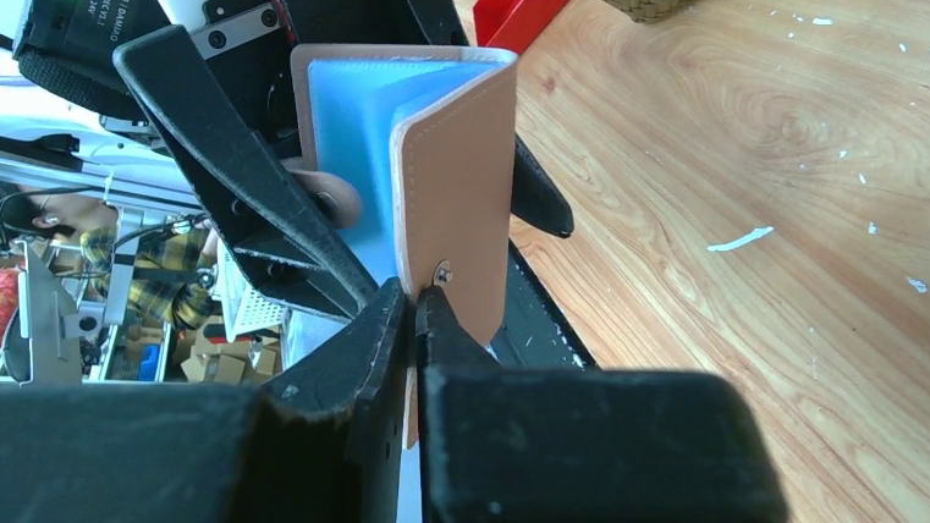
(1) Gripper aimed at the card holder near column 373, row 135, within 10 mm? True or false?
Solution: False
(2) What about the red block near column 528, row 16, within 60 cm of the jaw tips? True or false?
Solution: True
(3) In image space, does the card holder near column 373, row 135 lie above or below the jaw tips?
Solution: Above
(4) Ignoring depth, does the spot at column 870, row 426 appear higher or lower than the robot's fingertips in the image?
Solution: Lower
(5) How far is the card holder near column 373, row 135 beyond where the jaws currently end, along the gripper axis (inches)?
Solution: 1.2 in
